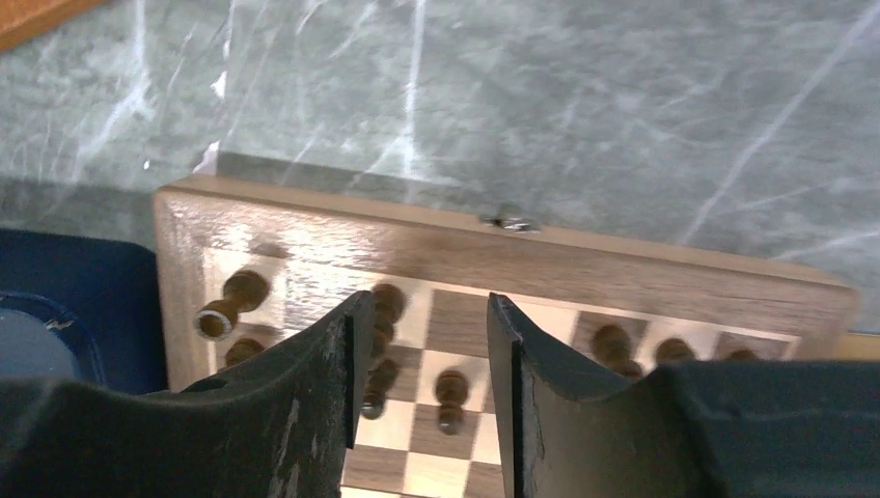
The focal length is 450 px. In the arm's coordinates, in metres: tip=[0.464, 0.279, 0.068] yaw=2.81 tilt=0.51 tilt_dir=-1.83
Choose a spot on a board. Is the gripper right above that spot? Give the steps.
Board: at (328, 244)
Where the gripper would land: (437, 262)
Offset right in the image ~ -0.044 m
Offset up in the image ~ 0.008 m
Image right, in the arm's axes = (cos(yaw), sin(yaw)) = (cos(2.81), sin(2.81)) = (-0.946, 0.326)
Image up, in the arm's axes = (-sin(yaw), cos(yaw)) = (-0.326, -0.946)
Move = offset right * image right + offset up * image up = -0.044 * (-0.946, 0.326) + 0.008 * (-0.326, -0.946) = (0.039, -0.022) m
Goal = tip + move = (0.464, 0.279) + (0.039, -0.022) = (0.503, 0.257) m
Distance to move = sqrt(0.039**2 + (-0.022)**2) = 0.045 m
Lined up (within 0.02 m)? 0.045 >= 0.02, so no
